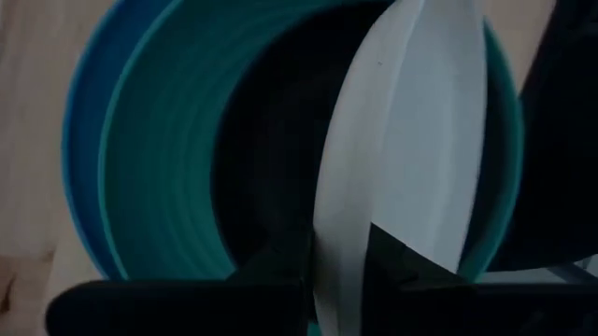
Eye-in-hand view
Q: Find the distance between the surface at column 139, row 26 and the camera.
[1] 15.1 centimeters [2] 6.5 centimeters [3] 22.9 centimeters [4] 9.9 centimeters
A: [1]
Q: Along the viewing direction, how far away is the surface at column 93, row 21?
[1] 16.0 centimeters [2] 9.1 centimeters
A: [1]
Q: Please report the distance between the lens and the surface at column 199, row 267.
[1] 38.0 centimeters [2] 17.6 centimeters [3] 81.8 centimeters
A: [2]
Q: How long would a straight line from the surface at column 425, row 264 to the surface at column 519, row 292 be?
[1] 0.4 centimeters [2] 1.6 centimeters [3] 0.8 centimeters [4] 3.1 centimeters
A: [4]
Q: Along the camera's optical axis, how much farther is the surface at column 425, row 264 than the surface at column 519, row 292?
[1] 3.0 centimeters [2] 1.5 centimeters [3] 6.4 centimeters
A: [1]
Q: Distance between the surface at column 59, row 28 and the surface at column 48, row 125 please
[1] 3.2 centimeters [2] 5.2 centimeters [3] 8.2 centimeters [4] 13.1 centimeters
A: [2]
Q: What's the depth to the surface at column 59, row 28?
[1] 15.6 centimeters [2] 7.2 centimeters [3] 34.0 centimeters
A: [1]
